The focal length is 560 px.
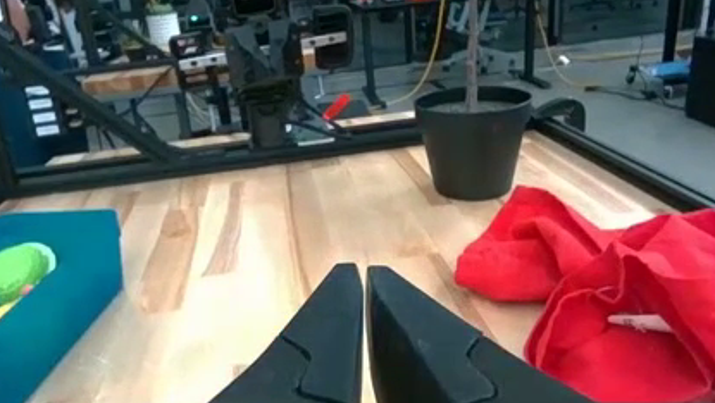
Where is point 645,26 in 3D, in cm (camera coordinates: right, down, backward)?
(252.0, -154.0, -505.4)

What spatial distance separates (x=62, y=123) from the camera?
1703 mm

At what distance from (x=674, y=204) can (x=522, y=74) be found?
4.83 metres

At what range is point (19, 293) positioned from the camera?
42.2 centimetres

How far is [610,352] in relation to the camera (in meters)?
0.32

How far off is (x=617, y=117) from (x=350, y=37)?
12.055 ft

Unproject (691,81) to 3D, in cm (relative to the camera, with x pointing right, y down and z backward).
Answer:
(208.9, -75.2, -362.6)

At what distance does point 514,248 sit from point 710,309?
5.80 inches

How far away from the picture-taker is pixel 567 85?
4.73m

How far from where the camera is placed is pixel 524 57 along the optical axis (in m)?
5.03

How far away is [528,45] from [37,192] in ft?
15.80

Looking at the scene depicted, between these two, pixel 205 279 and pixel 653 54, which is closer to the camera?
pixel 205 279

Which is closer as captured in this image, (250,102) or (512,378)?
(512,378)

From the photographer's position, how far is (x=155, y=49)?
1914 millimetres

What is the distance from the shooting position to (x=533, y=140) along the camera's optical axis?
75.2cm

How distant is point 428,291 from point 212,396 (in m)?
0.18

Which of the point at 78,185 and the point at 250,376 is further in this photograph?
the point at 78,185

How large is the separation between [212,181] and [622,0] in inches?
204.81

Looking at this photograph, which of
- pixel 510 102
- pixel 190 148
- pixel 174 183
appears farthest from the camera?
pixel 190 148

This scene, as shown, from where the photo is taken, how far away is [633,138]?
339.7 centimetres

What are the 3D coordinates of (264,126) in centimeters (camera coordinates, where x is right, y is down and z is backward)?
(-12.5, -9.9, -73.9)

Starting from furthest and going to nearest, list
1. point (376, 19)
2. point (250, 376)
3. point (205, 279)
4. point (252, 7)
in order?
point (376, 19) → point (252, 7) → point (205, 279) → point (250, 376)

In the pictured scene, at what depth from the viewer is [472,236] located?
20.35 inches
